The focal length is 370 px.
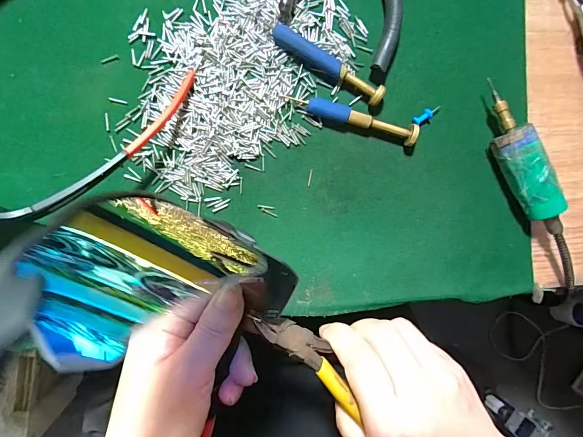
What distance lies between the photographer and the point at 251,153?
256 millimetres

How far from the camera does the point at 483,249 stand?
274 millimetres

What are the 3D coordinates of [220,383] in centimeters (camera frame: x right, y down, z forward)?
(-4.0, 9.2, 20.5)

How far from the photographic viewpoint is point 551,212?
0.841ft

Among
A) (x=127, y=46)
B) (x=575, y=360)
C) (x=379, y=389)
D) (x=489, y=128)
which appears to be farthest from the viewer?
(x=575, y=360)

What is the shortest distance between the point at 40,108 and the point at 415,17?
10.54 inches

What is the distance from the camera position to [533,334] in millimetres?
1123

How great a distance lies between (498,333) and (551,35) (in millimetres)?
1088

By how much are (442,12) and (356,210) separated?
0.159 metres

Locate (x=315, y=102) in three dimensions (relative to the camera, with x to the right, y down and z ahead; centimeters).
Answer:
(1.7, -8.0, 25.2)

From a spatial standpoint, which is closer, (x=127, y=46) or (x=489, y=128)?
(x=127, y=46)

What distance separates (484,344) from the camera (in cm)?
114.7

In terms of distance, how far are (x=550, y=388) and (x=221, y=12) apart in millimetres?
1424

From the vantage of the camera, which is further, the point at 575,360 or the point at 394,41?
the point at 575,360

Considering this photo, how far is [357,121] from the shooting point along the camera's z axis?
0.255 m

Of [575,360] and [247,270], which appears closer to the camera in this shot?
[247,270]

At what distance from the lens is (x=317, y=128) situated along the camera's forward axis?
10.32 inches

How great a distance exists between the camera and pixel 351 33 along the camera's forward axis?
0.262 metres

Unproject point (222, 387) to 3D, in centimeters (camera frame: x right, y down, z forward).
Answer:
(-3.9, 9.4, 20.3)

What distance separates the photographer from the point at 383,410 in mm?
186

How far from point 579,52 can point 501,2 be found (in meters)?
0.074

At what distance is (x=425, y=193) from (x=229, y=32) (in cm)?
18.0

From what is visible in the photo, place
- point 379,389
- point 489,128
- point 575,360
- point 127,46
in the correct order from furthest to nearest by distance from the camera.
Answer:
1. point 575,360
2. point 489,128
3. point 127,46
4. point 379,389
